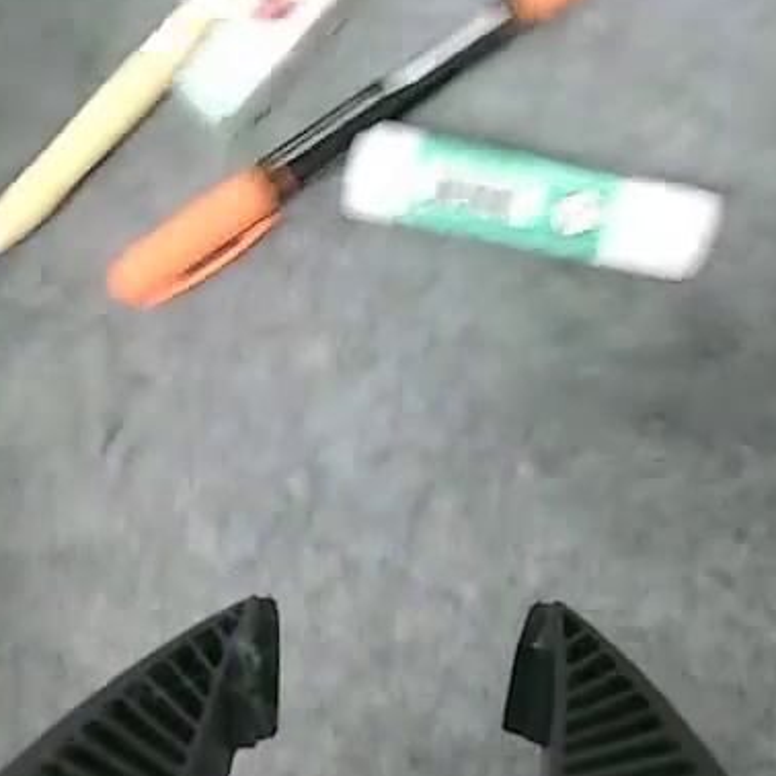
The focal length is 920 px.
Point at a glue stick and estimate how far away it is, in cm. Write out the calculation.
Position in the image: (415, 179)
Opposite edges: (522, 249), (540, 156)
Span in pixels = √((540 - 522)² + (249 - 156)²) = 95 px
Physical span ≈ 2.0 cm
Distance from the camera = focal length × physical span / span in pixels = 920 × 2.0 / 95 = 19.4 cm
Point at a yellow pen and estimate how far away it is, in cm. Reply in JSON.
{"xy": [146, 72], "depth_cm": 22.7}
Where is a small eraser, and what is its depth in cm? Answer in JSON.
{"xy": [243, 68], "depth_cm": 21.7}
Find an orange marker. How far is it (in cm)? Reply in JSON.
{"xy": [224, 220], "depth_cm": 22.3}
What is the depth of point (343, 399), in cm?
23.2
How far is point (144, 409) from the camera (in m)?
0.236
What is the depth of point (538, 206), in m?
0.208
